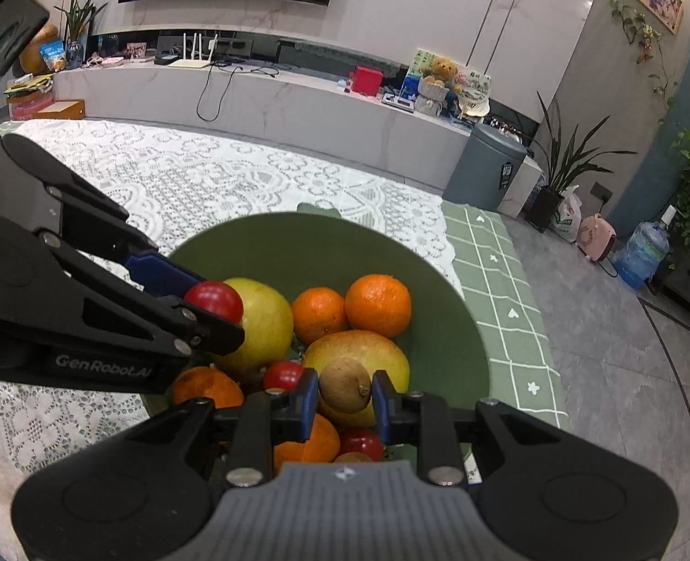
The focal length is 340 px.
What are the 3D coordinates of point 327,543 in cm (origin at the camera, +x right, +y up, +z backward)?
(-0.3, -3.8, -3.9)

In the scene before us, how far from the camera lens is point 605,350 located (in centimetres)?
105.2

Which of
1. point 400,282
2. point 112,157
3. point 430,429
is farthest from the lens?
point 112,157

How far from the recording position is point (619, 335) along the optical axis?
1158 millimetres

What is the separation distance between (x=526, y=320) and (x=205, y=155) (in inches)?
18.74

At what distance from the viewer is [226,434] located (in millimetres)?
86

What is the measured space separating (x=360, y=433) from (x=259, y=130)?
157.7 centimetres

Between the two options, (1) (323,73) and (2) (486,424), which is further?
(1) (323,73)

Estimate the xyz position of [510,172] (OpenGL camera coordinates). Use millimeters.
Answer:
(666, 443, -1221)

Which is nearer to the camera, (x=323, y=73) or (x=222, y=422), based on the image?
(x=222, y=422)

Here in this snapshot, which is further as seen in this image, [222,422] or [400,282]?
[400,282]

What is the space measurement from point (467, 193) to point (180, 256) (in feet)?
4.456

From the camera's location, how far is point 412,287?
24.1cm

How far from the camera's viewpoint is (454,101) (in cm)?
145.7

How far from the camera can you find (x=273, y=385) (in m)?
0.179

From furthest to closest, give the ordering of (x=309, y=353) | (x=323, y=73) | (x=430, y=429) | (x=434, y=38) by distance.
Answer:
1. (x=323, y=73)
2. (x=434, y=38)
3. (x=309, y=353)
4. (x=430, y=429)

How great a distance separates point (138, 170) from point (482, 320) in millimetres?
463

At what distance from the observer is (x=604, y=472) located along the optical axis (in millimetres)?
45

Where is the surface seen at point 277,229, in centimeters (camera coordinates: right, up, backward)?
(-4.7, 3.6, -23.7)

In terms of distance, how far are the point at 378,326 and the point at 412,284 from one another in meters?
0.043

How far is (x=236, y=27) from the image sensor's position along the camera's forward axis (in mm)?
1352

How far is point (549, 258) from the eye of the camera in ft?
4.687

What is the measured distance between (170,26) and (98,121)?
1.482 metres
